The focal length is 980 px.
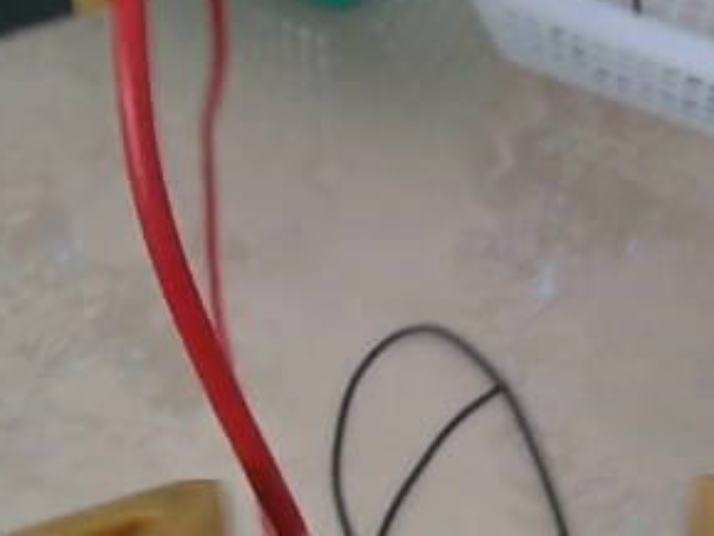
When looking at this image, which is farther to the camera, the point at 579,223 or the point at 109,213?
the point at 109,213

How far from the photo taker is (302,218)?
45.5 cm

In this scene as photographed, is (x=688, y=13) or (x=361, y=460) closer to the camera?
(x=361, y=460)

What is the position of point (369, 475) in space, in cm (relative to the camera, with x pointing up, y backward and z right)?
(-8.2, -40.1, 0.6)

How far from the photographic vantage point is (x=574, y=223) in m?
0.433

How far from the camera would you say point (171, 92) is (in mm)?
497

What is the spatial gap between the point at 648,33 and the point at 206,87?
237 mm

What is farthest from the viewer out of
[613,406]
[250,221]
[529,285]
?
[250,221]

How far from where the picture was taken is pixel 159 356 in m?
0.437

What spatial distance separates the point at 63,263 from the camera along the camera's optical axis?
0.464m

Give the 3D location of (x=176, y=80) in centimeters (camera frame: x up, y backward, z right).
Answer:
(9.6, -49.9, -9.1)

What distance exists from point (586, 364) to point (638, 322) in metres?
0.030

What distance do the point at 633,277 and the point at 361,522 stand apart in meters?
0.153

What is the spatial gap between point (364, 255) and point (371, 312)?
28 mm

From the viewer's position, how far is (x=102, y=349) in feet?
1.451

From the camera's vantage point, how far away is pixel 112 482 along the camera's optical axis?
416 mm

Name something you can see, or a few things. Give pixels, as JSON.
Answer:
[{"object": "black cable", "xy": [559, 517]}, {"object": "red cable", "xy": [166, 230]}]

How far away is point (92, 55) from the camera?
51.4cm
